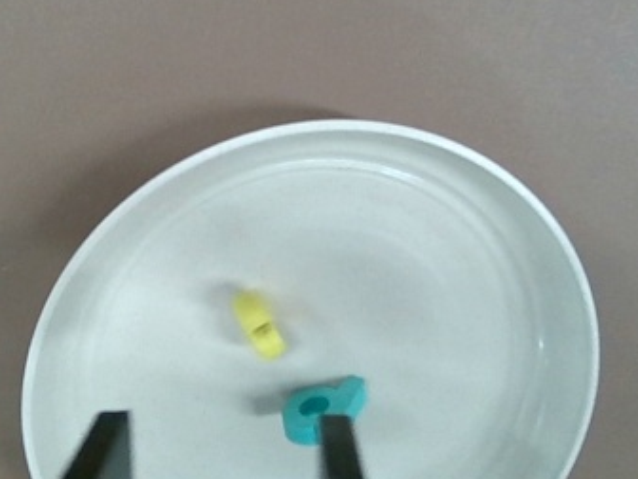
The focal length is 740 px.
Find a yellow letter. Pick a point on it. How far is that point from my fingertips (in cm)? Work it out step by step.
Where the fingertips would meet: pixel (228, 457), depth: about 16.4 cm
Yellow letter: pixel (259, 322), depth: about 25.6 cm
Ahead = object depth - fingertip depth = 25.6 - 16.4 = 9.2 cm
Right of the fingertips: about 0.5 cm
Down from the fingertips: about -1.3 cm
Total distance = sqrt(ahead^2 + right^2 + down^2) = sqrt(9.2^2 + 0.5^2 + (-1.3)^2) = 9.3 cm
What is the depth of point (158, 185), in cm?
21.8
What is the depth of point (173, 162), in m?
0.245
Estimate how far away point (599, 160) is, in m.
0.268
